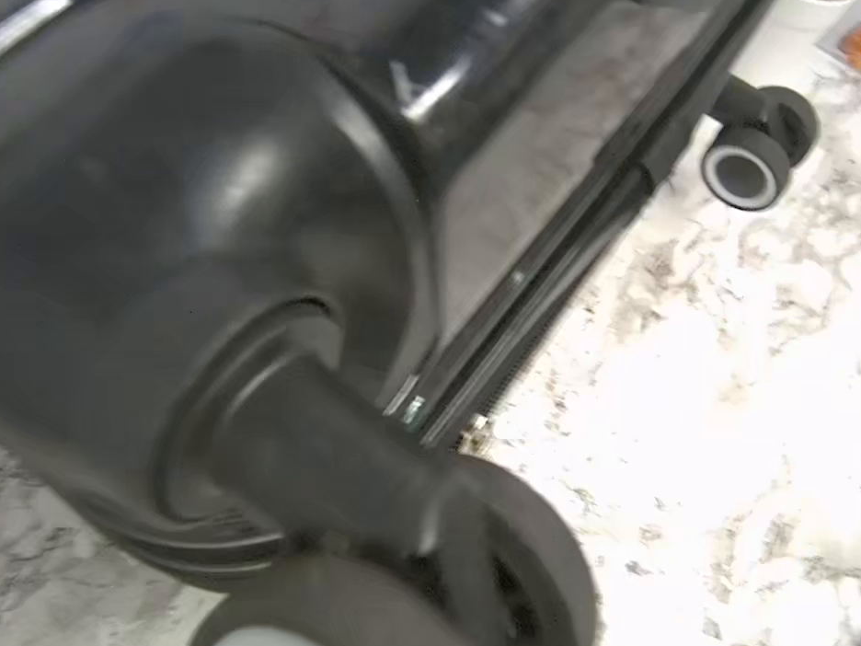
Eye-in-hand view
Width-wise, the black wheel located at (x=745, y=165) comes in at 52 mm.
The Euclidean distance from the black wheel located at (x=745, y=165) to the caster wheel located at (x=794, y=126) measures 36 mm.
